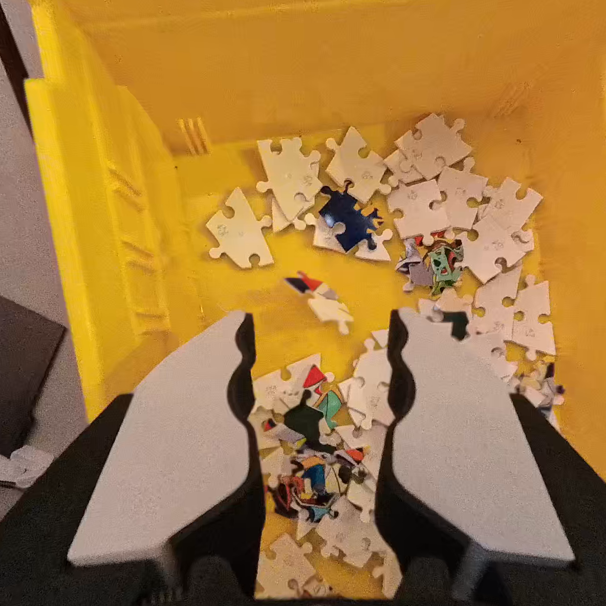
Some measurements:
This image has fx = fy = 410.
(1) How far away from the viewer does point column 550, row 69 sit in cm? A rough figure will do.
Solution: 19
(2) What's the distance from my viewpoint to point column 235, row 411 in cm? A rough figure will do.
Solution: 9
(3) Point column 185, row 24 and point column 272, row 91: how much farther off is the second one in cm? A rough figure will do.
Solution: 4
